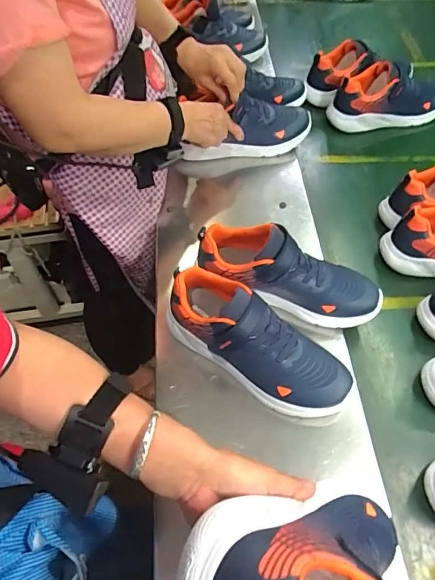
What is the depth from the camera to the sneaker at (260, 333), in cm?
56.8
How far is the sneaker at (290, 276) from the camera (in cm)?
62.1
